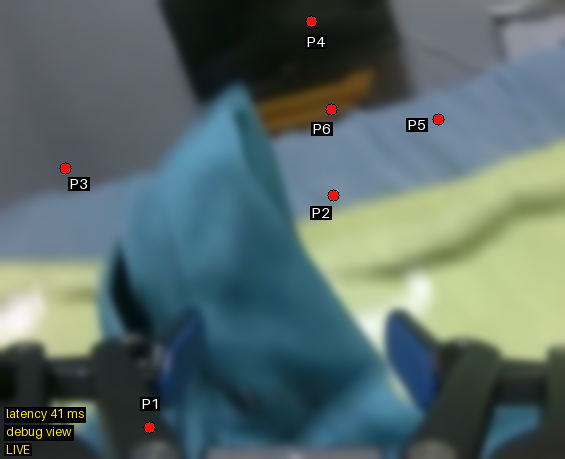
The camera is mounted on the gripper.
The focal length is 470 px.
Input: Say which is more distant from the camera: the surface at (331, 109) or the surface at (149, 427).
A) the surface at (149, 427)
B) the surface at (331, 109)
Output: B) the surface at (331, 109)
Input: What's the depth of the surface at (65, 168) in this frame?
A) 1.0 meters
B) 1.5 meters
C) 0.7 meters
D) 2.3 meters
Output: D) 2.3 meters
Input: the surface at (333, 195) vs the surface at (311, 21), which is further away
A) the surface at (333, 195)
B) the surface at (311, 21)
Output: B) the surface at (311, 21)
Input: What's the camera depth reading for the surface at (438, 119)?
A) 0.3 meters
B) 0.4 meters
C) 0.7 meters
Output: C) 0.7 meters
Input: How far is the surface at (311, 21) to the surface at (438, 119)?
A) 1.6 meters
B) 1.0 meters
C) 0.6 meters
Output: B) 1.0 meters
